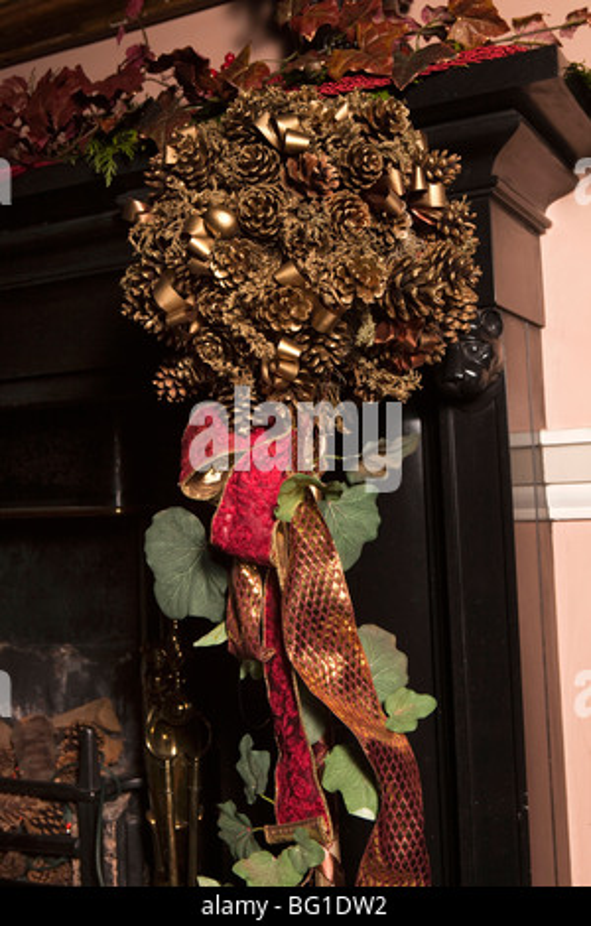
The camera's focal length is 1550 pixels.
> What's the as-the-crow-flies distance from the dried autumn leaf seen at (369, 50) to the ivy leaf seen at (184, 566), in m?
0.5 m.
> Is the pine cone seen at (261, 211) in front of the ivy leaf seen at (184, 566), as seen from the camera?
Yes.
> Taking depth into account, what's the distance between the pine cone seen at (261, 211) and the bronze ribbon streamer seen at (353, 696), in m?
0.4 m.
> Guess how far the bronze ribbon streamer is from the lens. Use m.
1.3 m.
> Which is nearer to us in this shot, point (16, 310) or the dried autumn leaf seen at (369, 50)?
The dried autumn leaf seen at (369, 50).
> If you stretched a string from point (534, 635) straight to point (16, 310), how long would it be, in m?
0.7 m.
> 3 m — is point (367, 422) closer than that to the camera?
Yes.
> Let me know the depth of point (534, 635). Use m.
1.4 m.
